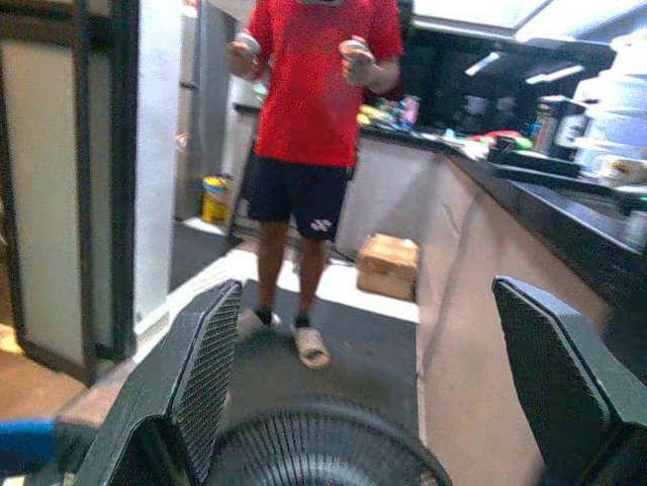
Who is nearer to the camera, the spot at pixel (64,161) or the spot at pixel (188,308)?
the spot at pixel (188,308)

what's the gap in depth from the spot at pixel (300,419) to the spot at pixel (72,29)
18 inches

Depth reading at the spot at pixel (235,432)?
16 inches

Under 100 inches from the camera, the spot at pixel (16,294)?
yes

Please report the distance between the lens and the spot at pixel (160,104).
45 inches

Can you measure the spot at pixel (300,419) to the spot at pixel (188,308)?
15 inches

